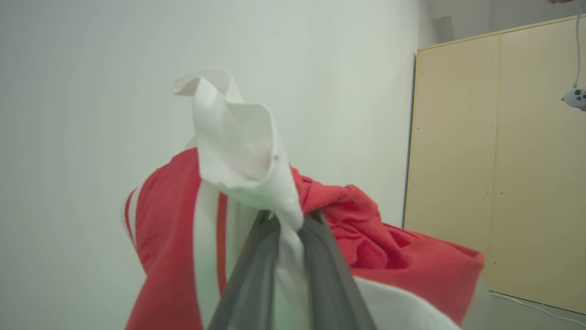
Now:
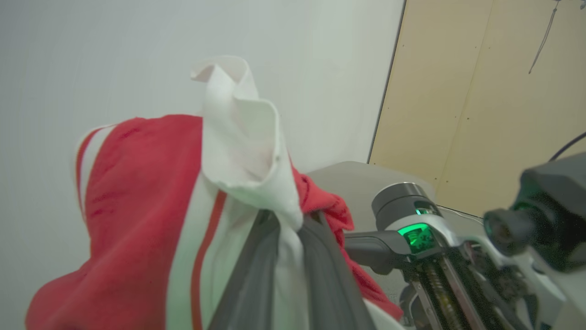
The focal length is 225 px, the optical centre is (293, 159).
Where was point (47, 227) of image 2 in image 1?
out of view
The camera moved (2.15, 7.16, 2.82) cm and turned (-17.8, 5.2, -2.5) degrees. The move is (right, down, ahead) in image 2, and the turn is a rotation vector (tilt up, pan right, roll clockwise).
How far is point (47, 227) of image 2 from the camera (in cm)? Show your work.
Same point in image 1: out of view, so can't triangulate
Depth ≈ 38.1 cm
